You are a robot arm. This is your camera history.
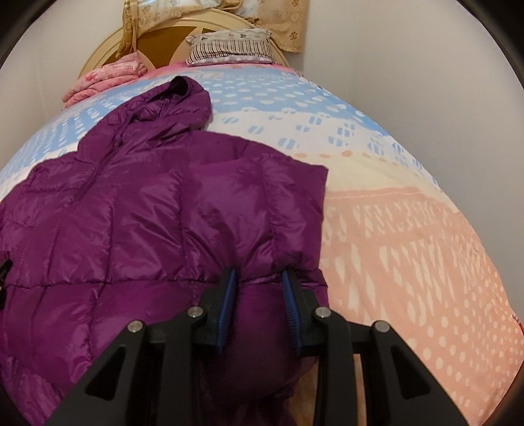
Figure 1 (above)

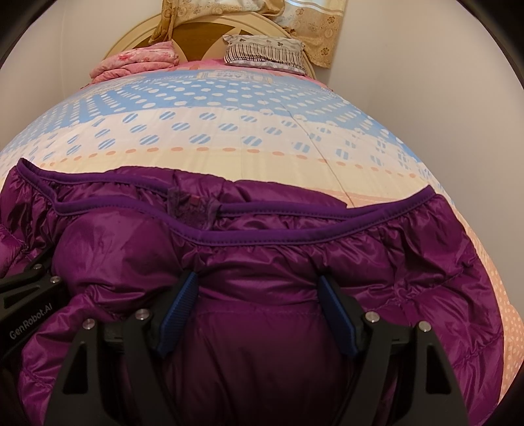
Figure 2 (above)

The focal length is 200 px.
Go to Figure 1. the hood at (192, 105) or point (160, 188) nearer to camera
Point (160, 188)
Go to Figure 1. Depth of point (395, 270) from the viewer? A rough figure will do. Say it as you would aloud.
One hundred thirty-three millimetres
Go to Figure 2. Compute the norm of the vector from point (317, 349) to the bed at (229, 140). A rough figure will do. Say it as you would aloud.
Two hundred fifty-one millimetres
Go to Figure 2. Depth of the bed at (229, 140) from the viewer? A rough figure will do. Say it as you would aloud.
Two hundred fifty-one millimetres
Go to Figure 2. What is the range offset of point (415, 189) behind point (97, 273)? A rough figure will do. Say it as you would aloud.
One hundred eighty-four millimetres
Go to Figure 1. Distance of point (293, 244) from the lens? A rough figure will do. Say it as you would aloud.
One hundred seven millimetres
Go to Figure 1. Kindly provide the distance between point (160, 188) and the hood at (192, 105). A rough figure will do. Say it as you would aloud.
Two hundred thirty millimetres
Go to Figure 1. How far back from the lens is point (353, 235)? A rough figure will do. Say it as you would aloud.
One hundred fifty-nine millimetres
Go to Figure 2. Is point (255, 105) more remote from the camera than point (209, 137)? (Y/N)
Y
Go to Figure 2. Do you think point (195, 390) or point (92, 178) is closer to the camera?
Point (195, 390)
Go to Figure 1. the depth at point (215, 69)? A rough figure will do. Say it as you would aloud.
Seven hundred forty-six millimetres
